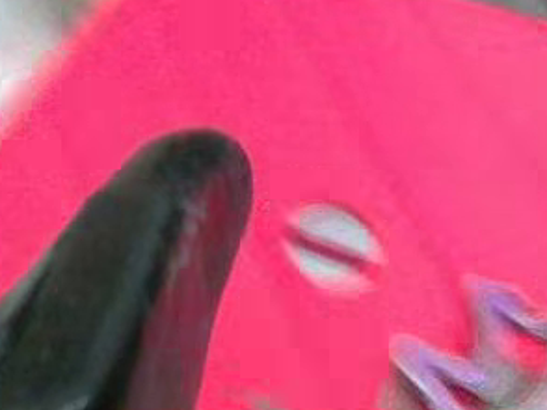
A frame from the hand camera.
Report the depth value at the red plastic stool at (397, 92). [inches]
Maybe 12.0 in.
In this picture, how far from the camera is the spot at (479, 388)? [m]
Roughly 0.235 m from the viewpoint.
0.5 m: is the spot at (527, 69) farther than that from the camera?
no
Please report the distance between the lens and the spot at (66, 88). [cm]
I'd say 29.6 cm.
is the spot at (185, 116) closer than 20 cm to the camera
no
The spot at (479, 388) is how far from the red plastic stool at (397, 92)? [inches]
~4.9 in
